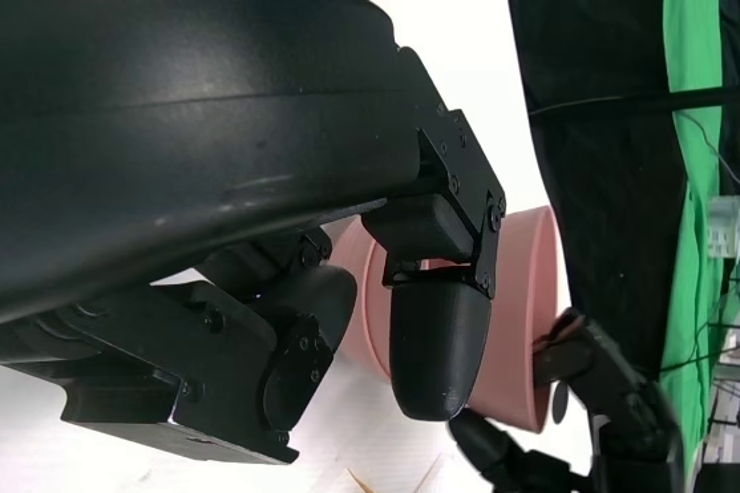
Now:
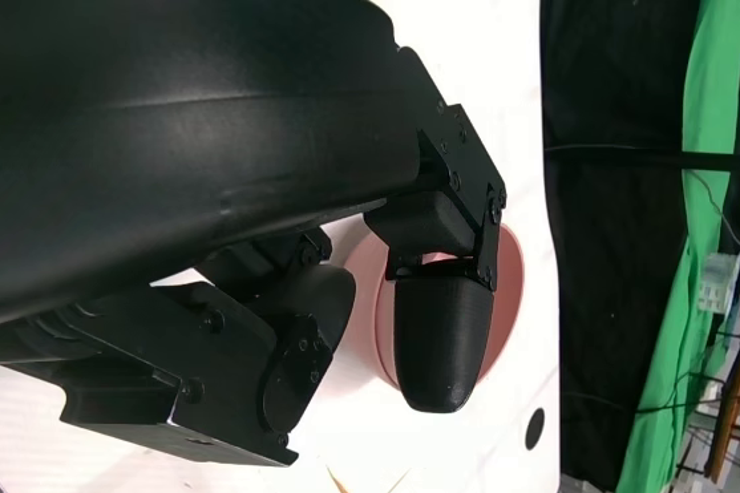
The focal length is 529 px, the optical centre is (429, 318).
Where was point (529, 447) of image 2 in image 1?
[557, 420]
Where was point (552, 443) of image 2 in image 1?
[579, 414]
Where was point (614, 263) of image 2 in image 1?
[615, 222]
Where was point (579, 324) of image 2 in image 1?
[589, 290]
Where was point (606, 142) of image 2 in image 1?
[589, 97]
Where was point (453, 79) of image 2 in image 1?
[420, 40]
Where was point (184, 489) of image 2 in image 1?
out of view
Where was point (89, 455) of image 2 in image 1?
[79, 492]
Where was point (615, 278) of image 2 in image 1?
[619, 237]
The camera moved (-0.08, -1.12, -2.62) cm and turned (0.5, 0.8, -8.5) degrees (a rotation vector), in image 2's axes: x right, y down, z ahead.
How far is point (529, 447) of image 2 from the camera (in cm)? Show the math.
In image 1: (557, 420)
Lens distortion: small
Corrected for the turn = (557, 420) rotated by (-0.5, -0.8, 8.5) degrees = (533, 442)
Disparity in y = 442 - 447 = -5 px, too small to triangulate
Depth by eye: about 73.6 cm
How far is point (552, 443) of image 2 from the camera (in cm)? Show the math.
In image 1: (579, 414)
Lens distortion: small
Corrected for the turn = (579, 414) rotated by (-0.5, -0.8, 8.5) degrees = (555, 439)
Disparity in y = 439 - 443 = -4 px, too small to triangulate
Depth by eye: about 81.5 cm
